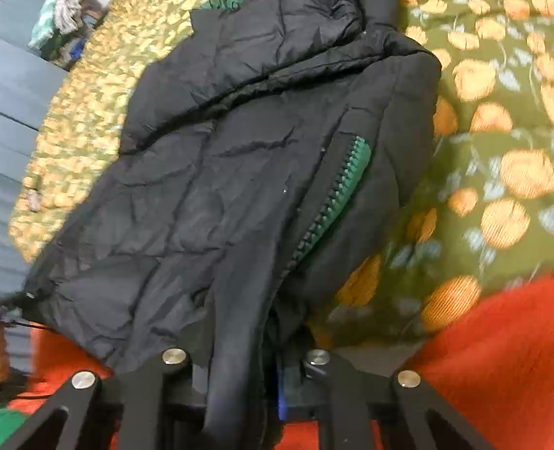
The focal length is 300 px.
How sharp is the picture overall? Somewhat soft, with blurry areas near the edges
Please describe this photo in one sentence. A dark quilted garment with a green-edged zipper lies on patterned fabric, with black gripper parts and orange-red material in the foreground.
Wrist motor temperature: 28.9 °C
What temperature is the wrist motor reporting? 28.9 °C
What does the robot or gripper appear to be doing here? It seems to be handling or folding a dark padded garment.
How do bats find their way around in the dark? Many bats use echolocation, making high-pitched sounds and listening for the echoes.
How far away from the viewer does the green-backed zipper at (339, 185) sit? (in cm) 12.2 centimetres
